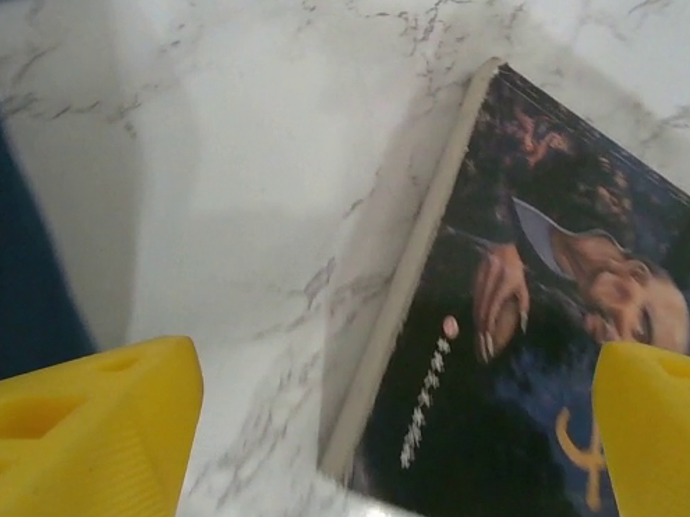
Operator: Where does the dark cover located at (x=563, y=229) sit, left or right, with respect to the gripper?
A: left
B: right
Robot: B
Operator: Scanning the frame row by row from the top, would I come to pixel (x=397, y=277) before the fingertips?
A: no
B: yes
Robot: B
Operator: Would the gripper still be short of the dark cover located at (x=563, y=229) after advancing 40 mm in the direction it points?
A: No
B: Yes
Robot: B
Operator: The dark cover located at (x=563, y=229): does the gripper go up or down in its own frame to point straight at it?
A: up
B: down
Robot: B
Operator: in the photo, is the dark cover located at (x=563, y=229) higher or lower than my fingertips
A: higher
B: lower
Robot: A
